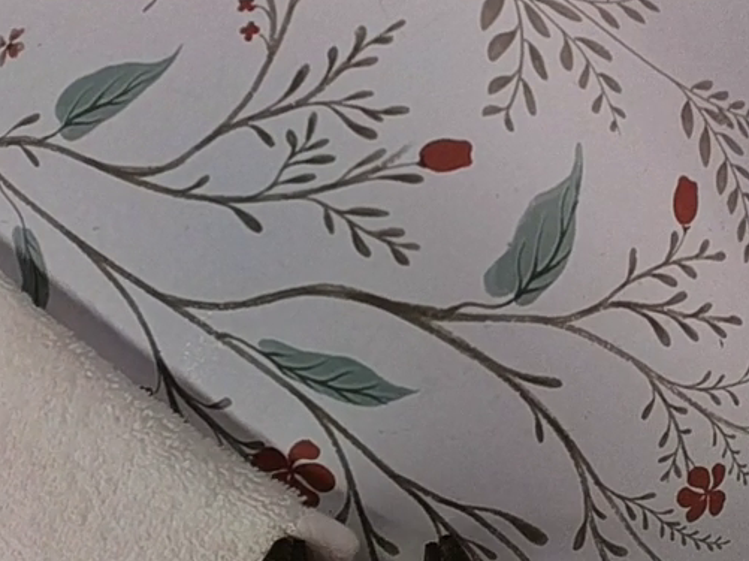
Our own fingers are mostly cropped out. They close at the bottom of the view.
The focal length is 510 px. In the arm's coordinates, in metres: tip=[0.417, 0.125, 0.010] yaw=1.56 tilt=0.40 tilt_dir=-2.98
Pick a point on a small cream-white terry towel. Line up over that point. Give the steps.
Small cream-white terry towel: at (65, 524)
Going straight down, the gripper lands at: (365, 551)
Error right in the picture ≈ -0.069 m
Error up in the picture ≈ 0.001 m
Picture right, in the arm's axes = (cos(yaw), sin(yaw)) = (cos(1.56), sin(1.56)) = (0.011, 1.000)
Picture up, in the arm's axes = (-sin(yaw), cos(yaw)) = (-1.000, 0.011)
Move = error right × picture right + error up × picture up = -0.069 × (0.011, 1.000) + 0.001 × (-1.000, 0.011) = (-0.002, -0.069) m
Target = tip + move = (0.417, 0.125) + (-0.002, -0.069) = (0.415, 0.056) m
Distance to move = √((-0.002)² + (-0.069)²) = 0.069 m
Lined up already (within 0.02 m)? 0.069 ≥ 0.02, so no
